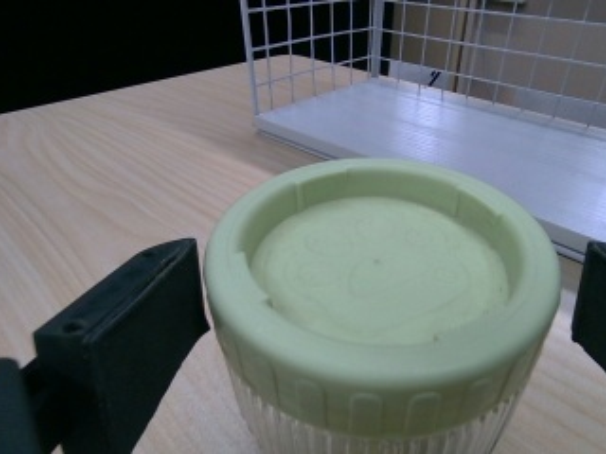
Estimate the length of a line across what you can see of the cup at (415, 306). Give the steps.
True size ≈ 5.7 cm
Endpoints: (211, 306), (555, 306)
Apparent size = 555 − 211 = 344 px
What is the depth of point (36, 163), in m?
0.287
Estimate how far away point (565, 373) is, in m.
0.151
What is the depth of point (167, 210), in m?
0.239
